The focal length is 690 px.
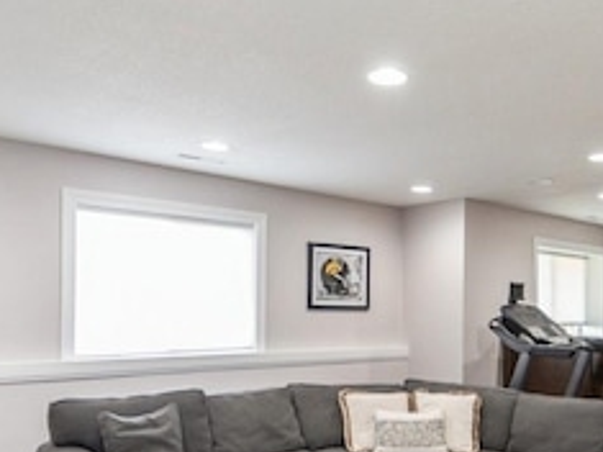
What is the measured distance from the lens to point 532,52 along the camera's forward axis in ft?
8.35

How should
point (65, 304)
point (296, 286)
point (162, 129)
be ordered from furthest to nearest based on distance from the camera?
point (296, 286) → point (65, 304) → point (162, 129)

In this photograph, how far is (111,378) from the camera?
4907 mm

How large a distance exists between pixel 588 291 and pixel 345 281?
3495mm

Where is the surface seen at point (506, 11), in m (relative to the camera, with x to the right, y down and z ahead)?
(0.68, -0.71, 2.19)

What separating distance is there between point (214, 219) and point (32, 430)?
1884 millimetres

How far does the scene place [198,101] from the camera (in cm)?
344

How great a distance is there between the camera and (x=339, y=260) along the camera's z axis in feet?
20.3

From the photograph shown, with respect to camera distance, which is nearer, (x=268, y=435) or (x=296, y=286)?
(x=268, y=435)

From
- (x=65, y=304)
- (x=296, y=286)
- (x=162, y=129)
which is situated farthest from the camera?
(x=296, y=286)

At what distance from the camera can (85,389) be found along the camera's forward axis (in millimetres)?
4811

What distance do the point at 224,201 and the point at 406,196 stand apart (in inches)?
63.4

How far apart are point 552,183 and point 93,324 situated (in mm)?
3539

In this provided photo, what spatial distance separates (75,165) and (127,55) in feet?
7.10

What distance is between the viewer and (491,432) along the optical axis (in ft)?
14.9

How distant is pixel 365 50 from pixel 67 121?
2.08 metres

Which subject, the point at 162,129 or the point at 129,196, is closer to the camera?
the point at 162,129

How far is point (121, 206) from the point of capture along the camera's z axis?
506cm

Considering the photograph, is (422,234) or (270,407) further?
(422,234)

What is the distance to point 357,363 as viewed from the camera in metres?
6.22

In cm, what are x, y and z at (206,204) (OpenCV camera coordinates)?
(-69, -17, 544)

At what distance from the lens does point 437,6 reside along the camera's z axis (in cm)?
218

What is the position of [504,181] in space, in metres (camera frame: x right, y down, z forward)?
(1.59, -0.35, 5.20)
